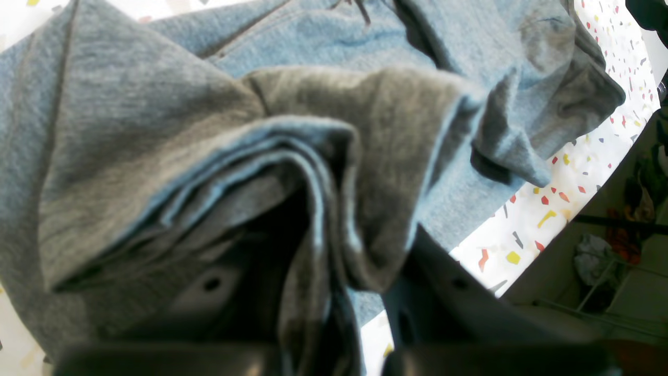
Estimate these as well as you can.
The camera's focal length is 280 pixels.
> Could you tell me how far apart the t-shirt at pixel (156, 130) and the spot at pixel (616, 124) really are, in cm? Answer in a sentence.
The distance of the t-shirt at pixel (156, 130) from the spot at pixel (616, 124) is about 48.8 cm.
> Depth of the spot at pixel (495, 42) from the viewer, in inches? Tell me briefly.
The spot at pixel (495, 42) sits 7.8 in from the camera.
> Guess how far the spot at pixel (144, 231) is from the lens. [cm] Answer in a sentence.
The camera is separated from the spot at pixel (144, 231) by 8.3 cm.
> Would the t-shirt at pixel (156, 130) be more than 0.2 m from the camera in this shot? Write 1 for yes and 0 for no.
0
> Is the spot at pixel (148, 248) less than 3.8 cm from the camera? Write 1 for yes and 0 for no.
0
